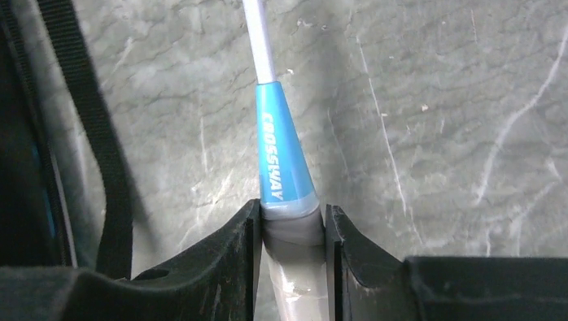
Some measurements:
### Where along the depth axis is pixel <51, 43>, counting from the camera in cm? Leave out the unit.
18.9

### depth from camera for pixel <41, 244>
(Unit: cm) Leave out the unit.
22.7

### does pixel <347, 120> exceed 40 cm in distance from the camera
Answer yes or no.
no

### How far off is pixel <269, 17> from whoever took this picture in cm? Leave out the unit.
15.8

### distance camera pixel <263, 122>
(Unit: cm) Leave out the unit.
13.5

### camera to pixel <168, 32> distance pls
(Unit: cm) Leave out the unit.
17.2

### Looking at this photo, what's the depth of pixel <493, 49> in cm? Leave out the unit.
13.9

